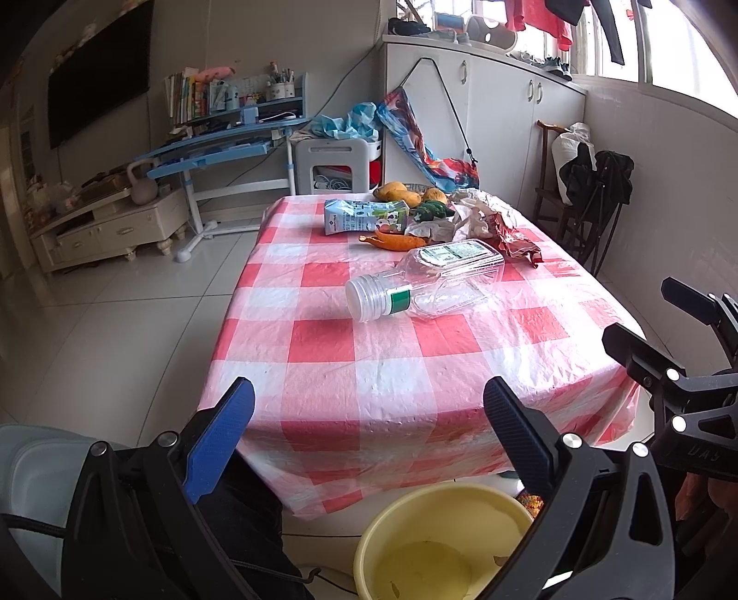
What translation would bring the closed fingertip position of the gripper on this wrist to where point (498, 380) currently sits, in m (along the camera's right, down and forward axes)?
(0.052, -0.003, -0.029)

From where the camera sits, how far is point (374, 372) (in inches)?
8.72

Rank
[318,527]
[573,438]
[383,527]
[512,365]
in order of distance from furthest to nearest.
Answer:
[318,527], [383,527], [512,365], [573,438]

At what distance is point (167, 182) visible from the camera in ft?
4.139

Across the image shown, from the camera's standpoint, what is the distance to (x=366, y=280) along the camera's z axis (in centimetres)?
24.4

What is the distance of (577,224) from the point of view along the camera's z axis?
1.034 meters

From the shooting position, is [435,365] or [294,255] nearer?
[435,365]

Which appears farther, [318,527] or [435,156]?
[435,156]

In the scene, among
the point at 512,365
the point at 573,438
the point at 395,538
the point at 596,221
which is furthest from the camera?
the point at 596,221

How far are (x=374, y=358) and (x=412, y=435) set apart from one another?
7.2 cm

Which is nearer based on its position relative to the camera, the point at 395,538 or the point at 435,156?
the point at 395,538

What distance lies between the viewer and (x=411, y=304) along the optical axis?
10.52 inches

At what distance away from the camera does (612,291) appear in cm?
105.1

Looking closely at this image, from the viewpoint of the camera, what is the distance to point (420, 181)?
1307 millimetres

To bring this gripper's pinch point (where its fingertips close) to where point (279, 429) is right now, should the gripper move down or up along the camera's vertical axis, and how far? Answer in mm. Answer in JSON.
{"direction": "down", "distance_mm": 60}

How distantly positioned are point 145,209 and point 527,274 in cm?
160.7

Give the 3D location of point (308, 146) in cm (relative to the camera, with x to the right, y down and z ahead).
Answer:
(-27.3, -70.6, 115.6)

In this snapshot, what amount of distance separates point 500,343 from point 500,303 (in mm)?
64

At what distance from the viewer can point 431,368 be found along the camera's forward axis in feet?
0.740

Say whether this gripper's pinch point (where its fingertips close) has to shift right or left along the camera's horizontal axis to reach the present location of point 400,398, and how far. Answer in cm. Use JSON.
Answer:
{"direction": "right", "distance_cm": 2.4}

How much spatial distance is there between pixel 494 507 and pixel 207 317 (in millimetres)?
1003

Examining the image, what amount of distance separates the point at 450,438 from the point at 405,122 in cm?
128.0

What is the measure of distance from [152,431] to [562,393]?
87.6 cm

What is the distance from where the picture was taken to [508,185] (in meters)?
1.349

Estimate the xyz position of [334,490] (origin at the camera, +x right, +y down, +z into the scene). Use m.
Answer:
(-0.039, 0.223, 0.277)

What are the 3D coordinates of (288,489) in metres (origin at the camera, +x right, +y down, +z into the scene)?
(-0.086, 0.205, 0.250)

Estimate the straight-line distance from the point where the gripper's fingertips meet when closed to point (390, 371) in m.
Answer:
0.097
